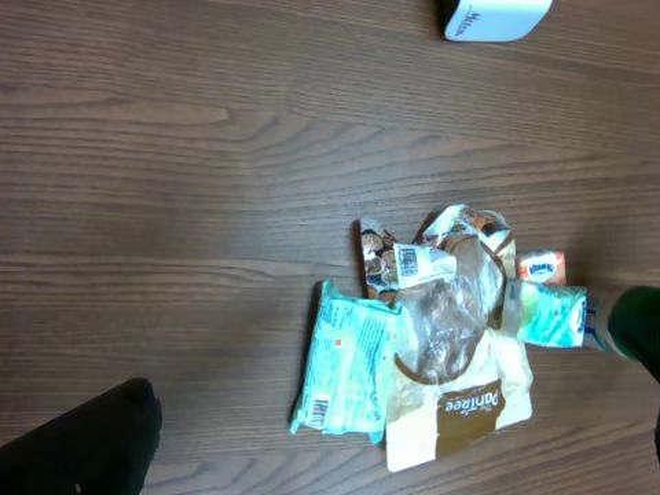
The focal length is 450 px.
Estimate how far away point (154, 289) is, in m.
0.345
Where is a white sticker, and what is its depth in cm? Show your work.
Position in the image: (426, 263)
Endpoints: (397, 266), (456, 259)
Size in the image = sqrt((456 - 397)**2 + (266 - 259)**2) = 59 px
True size ~ 5.0 cm
Depth = focal length * true size / size in the image = 450 * 5.0 / 59 = 38.1 cm
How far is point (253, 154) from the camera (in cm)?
36.7
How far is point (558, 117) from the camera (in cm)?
45.2
